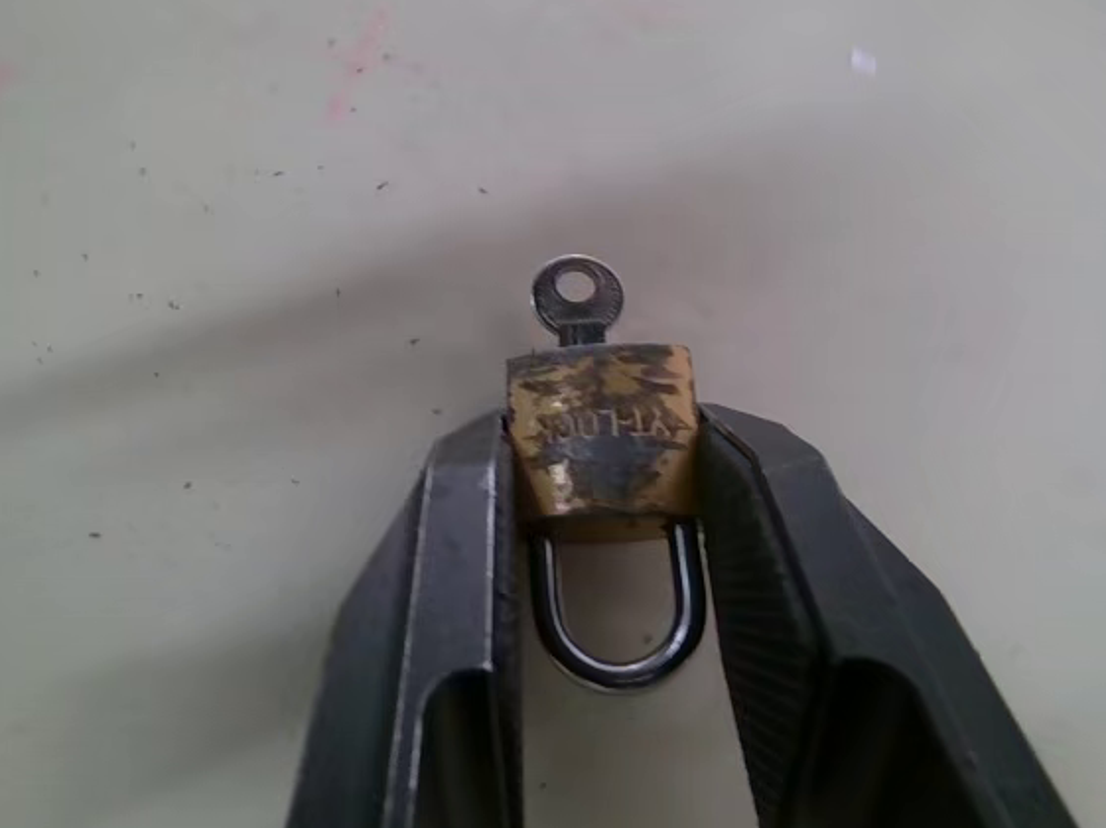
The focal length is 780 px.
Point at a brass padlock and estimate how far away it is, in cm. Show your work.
Location: (602, 414)
Opposite edges: (595, 261), (613, 689)
Apparent size = √((613 - 595)² + (689 - 261)²) = 428 px
True size ≈ 5.4 cm
Distance from the camera = focal length · true size / apparent size = 780 · 5.4 / 428 = 9.8 cm
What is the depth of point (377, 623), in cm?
6.4
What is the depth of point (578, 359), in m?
0.096
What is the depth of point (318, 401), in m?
0.110
